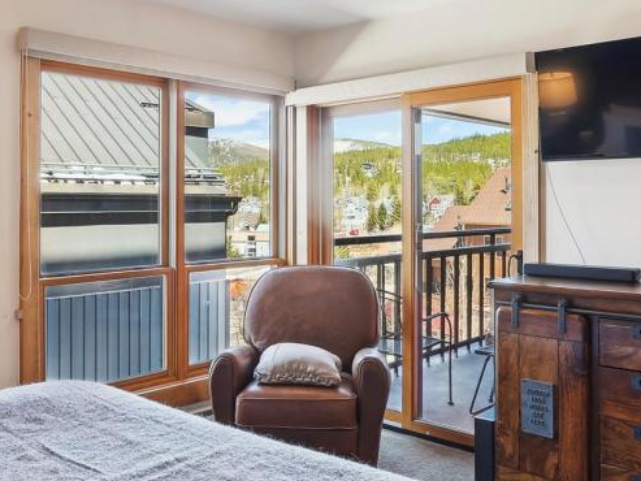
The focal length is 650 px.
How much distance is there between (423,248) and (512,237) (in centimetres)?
59

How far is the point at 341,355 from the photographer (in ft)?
11.5

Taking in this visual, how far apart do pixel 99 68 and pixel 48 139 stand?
0.48 meters

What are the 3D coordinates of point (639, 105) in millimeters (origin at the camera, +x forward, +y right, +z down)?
(2964, 1419, -608)

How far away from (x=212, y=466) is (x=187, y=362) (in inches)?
94.3

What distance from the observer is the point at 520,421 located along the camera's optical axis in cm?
289

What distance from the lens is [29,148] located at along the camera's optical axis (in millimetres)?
3174

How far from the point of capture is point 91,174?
11.6ft

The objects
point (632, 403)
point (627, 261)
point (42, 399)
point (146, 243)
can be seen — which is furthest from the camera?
point (146, 243)

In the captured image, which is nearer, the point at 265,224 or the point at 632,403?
the point at 632,403

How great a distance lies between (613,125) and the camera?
9.99 feet

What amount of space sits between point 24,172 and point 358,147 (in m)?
2.05

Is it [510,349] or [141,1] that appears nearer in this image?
[510,349]

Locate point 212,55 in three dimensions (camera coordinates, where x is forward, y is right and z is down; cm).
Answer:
(399, -68, -115)

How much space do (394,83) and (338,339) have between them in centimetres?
152

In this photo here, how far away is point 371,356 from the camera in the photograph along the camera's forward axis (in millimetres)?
3118

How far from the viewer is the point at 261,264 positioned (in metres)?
4.39

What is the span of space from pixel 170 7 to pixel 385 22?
4.29 feet

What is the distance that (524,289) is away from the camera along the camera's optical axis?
2824 millimetres

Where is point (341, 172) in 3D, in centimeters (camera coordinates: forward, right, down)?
(436, 13, -46)

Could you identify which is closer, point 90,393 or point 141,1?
point 90,393

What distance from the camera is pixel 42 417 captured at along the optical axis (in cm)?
201

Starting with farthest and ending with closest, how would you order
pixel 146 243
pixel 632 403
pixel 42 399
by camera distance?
pixel 146 243 → pixel 632 403 → pixel 42 399
